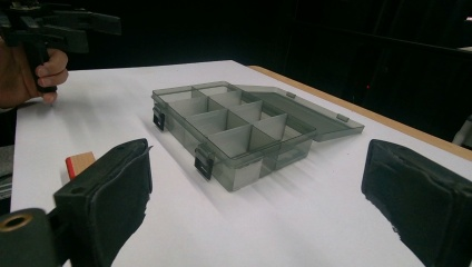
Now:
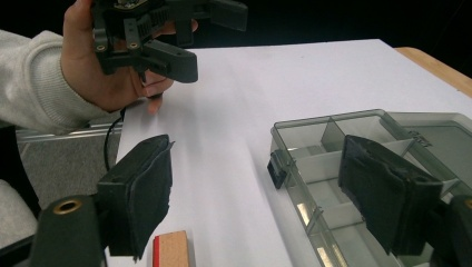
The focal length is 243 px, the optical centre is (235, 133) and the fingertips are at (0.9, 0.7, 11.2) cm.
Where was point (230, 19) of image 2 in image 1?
[109, 28]
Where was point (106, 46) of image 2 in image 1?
[10, 25]
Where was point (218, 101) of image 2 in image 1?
[110, 97]
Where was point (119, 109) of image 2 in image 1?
[12, 107]
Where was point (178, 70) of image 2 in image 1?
[73, 42]
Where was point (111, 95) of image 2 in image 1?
[3, 90]
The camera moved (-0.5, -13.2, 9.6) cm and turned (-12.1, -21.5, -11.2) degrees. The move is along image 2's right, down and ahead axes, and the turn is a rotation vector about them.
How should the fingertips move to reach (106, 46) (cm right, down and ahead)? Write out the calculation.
In image 1: (10, 25)
Lens distortion: small
Without the rotation = (10, 25) rotated by (12.1, 21.5, 11.2) degrees = (149, -42)
Shift in y = -42 - 46 = -88 px
Pixels from centre = -42 - 133 = -175 px
Depth = (focal length * move down - pixels from centre * move ahead) / shift = (243 * (-13.2) - (-175) * 9.6) / (-88) = (-3207.6 - (-1680)) / (-88) = -1527.6 / (-88) = 17.4 cm
Right of the camera ≈ -9.4 cm
Down from the camera ≈ -6.3 cm
From the fingertips = (right, down, depth) - fingertips = (-9.4, -6.3, 17.4) - (0.9, 0.7, 11.2) = (-10.3, -7.0, 6.2) cm
Between the fingers? no
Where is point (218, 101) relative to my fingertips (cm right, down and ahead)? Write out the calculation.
In image 1: (110, 97)
Lens distortion: small
Without the rotation = (110, 97) rotated by (12.1, 21.5, 11.2) degrees = (220, 34)
Shift in y = 34 - 101 = -67 px
Pixels from centre = 34 - 133 = -99 px
Depth = (focal length * move down - pixels from centre * move ahead) / shift = (243 * (-13.2) - (-99) * 9.6) / (-67) = (-3207.6 - (-950.4)) / (-67) = -2257.2 / (-67) = 33.7 cm
Right of the camera = (x - centre x) * depth / focal length = (218 - 235) * 33.7 / 243 = -2.4 cm
Down from the camera = (y - centre y) * depth / focal length = (101 - 133) * 33.7 / 243 = -4.4 cm
From the fingertips = (right, down, depth) - fingertips = (-2.4, -4.4, 33.7) - (0.9, 0.7, 11.2) = (-3.3, -5.1, 22.5) cm
Between the fingers? no
